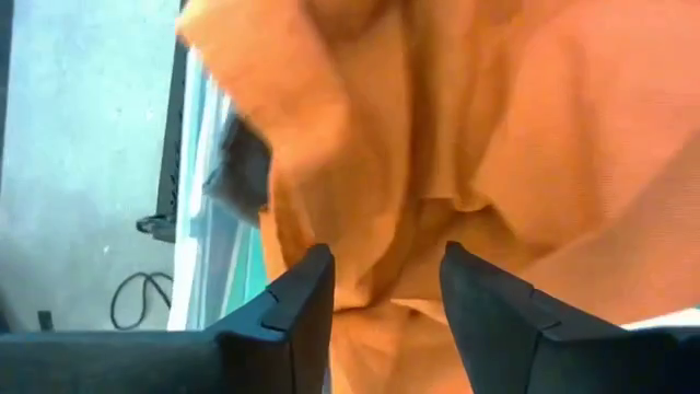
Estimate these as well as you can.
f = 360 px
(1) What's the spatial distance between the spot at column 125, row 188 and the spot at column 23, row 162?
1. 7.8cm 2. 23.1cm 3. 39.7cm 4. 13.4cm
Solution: 3
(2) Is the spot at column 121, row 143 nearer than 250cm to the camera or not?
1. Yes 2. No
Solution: 1
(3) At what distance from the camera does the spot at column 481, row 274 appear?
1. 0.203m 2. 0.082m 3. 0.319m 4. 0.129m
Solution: 2
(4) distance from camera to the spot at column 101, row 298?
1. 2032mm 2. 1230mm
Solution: 2
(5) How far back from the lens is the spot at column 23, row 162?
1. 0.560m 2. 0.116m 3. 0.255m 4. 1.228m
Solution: 4
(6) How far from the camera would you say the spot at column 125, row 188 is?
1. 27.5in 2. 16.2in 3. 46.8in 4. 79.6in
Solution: 3
